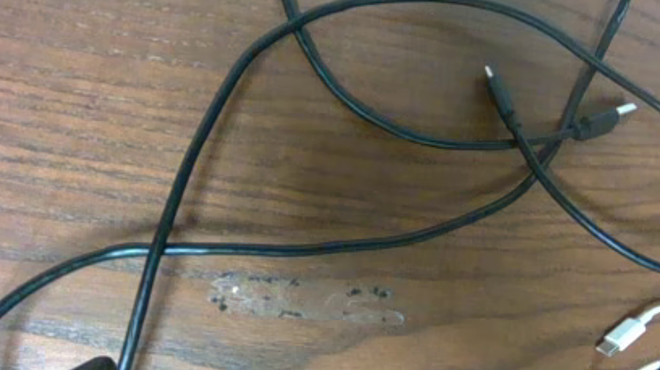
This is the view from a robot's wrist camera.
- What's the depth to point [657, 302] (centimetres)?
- 24.5 centimetres.
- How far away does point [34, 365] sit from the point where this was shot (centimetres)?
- 19.8 centimetres.
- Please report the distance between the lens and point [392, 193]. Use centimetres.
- 23.3 centimetres.
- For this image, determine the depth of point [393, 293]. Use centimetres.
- 22.4 centimetres.
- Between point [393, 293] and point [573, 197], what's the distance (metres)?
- 0.103 metres.
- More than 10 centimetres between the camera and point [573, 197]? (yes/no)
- Yes.
